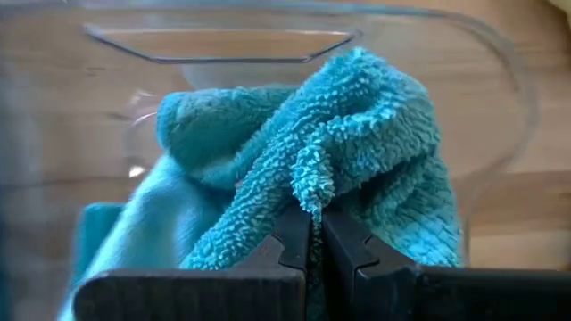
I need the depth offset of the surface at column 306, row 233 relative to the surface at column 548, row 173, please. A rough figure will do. -13 centimeters
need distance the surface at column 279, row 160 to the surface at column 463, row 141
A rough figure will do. 15 centimeters
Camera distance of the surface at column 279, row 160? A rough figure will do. 10 centimeters
